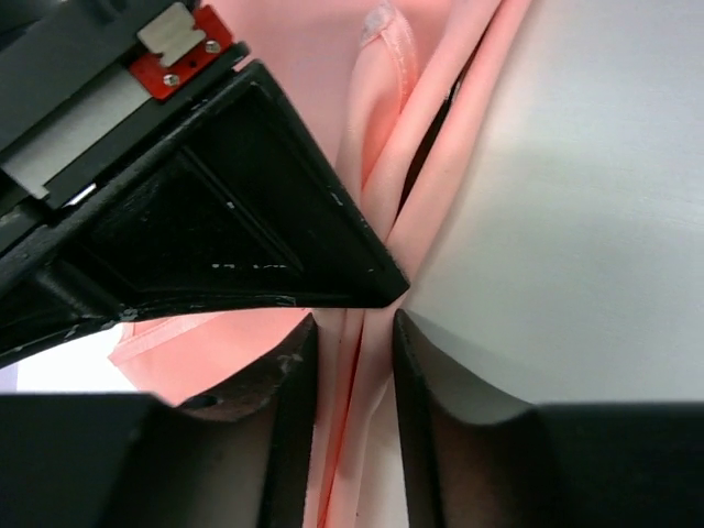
Of the pair the spot at pixel (69, 282) and the spot at pixel (365, 409), the one farther out is the spot at pixel (365, 409).
By my estimate, the spot at pixel (585, 201) is 11 centimetres from the camera.
In this photo, of the spot at pixel (394, 488) and the spot at pixel (464, 164), the one closer to the camera is the spot at pixel (464, 164).
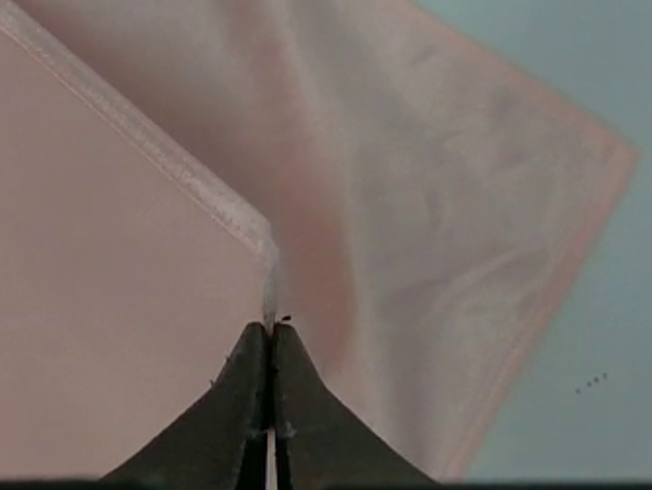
By my estimate, the spot at pixel (266, 122) is 26 centimetres from the camera.
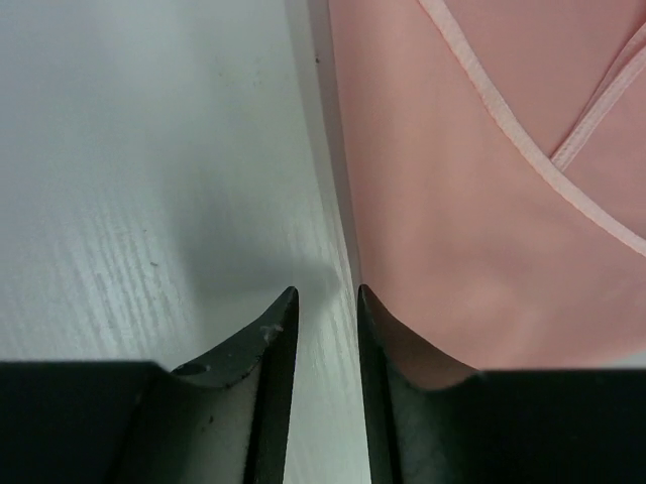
By my estimate, the spot at pixel (520, 346) is 19 centimetres from the camera.
